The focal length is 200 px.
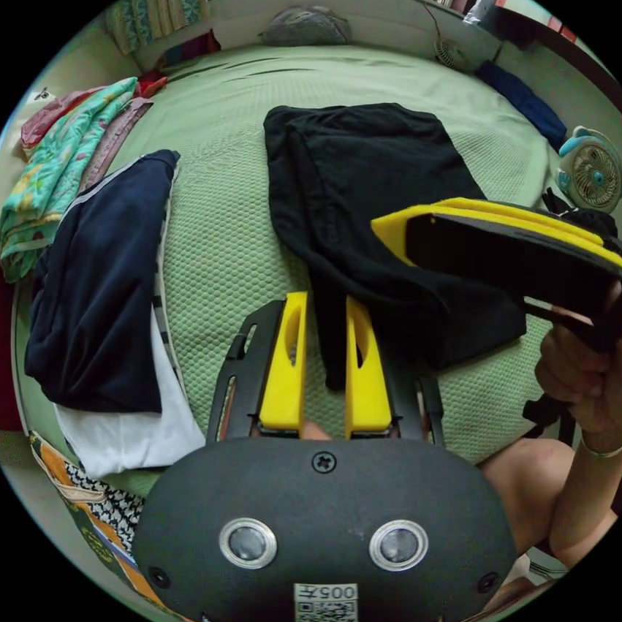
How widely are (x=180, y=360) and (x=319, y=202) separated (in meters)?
0.20

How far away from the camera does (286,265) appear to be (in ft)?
0.58

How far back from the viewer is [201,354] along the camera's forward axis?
17.2cm

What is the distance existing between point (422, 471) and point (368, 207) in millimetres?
202

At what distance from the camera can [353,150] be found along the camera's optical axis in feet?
0.62

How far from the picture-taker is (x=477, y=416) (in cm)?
15.5

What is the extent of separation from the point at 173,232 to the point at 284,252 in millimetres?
134

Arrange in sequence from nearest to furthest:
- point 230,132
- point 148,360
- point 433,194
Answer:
point 148,360
point 433,194
point 230,132

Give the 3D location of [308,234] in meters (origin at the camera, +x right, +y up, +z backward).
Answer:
(-0.003, 0.068, -0.175)

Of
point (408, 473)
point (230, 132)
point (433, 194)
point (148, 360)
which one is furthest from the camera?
point (230, 132)

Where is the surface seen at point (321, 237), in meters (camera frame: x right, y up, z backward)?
(0.008, 0.064, -0.170)

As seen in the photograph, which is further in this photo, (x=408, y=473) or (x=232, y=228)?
(x=232, y=228)

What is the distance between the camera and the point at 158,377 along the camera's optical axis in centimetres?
15.3

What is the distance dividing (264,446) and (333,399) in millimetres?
125

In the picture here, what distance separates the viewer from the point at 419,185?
0.612ft

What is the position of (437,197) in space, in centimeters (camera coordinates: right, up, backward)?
(14.3, 13.0, -18.4)

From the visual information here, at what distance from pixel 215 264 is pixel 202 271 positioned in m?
0.02

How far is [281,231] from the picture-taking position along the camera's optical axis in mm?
179

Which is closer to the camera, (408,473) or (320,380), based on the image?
(408,473)

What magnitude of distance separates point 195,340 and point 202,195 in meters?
0.16

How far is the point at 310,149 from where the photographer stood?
182 mm

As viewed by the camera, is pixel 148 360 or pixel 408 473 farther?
pixel 148 360

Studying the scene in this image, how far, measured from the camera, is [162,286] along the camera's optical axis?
17.2 centimetres
